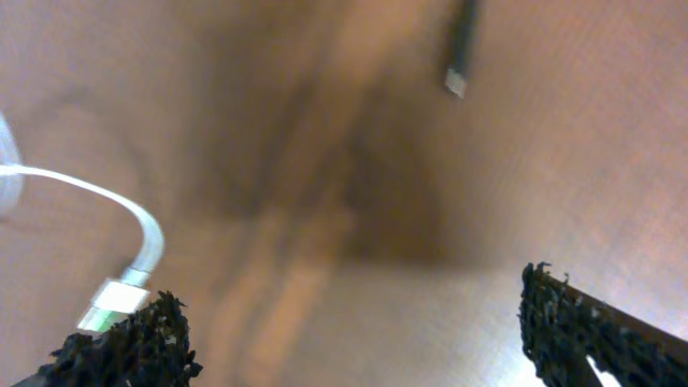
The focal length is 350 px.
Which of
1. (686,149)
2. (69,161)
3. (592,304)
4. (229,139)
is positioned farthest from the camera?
(69,161)

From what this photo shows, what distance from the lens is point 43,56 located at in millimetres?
182

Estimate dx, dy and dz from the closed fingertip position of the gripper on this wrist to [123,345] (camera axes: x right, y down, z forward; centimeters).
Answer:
(-4.5, -0.3, -2.2)

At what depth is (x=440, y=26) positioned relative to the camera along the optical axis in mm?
135

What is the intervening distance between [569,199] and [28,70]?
10.44 inches

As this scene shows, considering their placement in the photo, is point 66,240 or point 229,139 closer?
point 229,139

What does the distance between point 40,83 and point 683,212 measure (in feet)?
0.951

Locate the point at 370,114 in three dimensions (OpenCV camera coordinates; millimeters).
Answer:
(12, -31, 142)

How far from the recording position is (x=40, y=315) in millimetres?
184

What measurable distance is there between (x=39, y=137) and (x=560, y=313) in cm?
24.1

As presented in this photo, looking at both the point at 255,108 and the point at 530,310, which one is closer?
the point at 530,310

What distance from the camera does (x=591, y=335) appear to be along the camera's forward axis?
7.0 cm

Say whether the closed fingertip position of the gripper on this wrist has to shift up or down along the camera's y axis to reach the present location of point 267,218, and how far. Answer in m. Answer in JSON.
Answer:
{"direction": "up", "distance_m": 0.023}

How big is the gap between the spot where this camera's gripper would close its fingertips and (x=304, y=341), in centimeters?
6.4

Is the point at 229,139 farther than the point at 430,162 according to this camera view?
Yes

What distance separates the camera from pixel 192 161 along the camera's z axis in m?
0.162

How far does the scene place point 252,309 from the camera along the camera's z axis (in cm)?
15.6

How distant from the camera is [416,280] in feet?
0.455

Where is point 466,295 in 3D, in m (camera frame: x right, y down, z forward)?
(0.048, 0.040, 0.134)

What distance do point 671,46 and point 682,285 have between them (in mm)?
81

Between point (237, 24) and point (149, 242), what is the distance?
0.110 metres

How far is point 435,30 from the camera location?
0.445ft

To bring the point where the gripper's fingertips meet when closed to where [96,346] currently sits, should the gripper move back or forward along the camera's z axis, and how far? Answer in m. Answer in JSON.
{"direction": "back", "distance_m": 0.026}

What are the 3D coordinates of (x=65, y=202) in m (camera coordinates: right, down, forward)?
(-0.144, 0.006, 0.180)

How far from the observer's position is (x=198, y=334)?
162 millimetres

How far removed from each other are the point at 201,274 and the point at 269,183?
5.4 centimetres

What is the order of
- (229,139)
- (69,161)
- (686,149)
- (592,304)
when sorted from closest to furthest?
(592,304)
(686,149)
(229,139)
(69,161)
